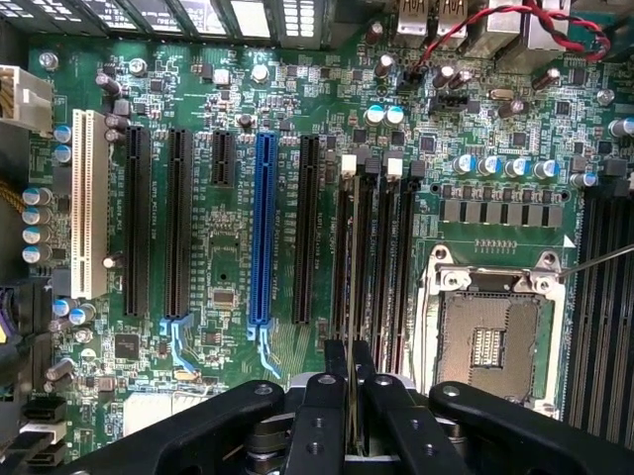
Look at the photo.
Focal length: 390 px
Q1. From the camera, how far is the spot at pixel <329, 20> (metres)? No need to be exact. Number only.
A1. 0.16

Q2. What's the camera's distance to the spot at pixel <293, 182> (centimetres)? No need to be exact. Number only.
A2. 19

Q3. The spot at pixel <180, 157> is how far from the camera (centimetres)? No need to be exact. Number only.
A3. 18

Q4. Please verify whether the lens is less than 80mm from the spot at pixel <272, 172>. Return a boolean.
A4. false

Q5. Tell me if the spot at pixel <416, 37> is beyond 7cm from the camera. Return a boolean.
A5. true

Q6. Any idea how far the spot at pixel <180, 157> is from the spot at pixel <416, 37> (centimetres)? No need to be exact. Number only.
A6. 12

